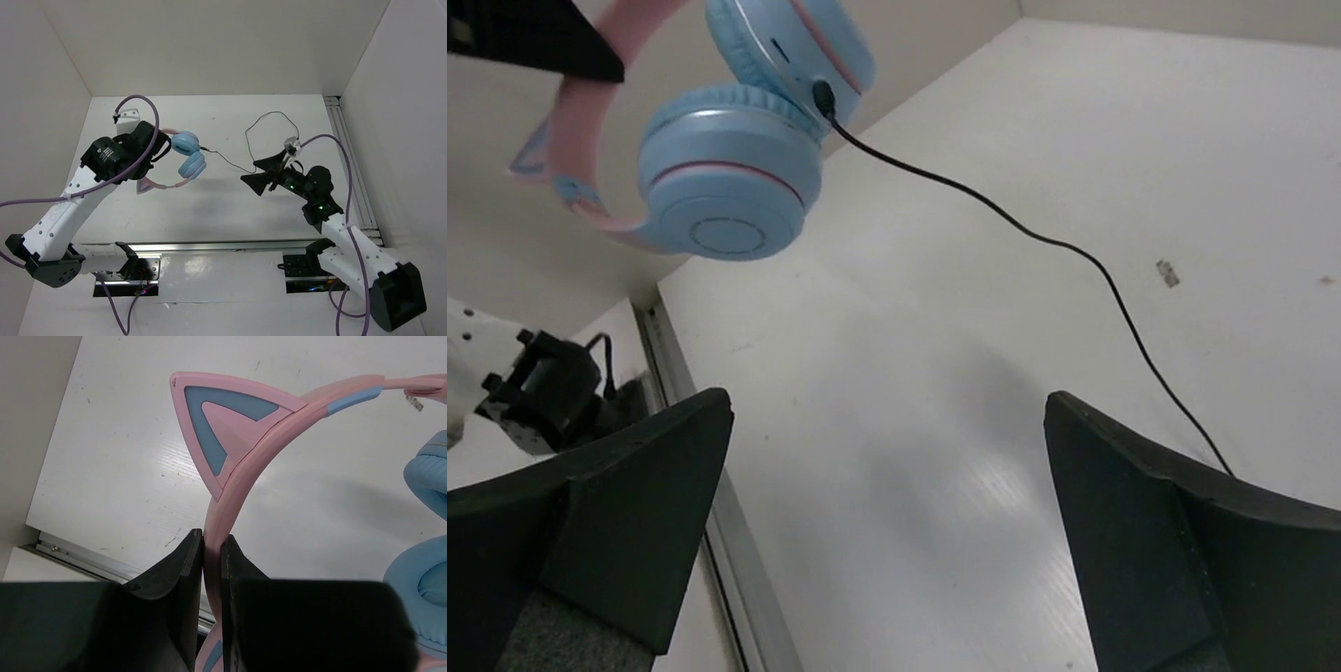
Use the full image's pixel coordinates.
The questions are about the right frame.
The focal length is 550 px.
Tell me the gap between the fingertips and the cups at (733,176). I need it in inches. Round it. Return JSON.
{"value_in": 5}

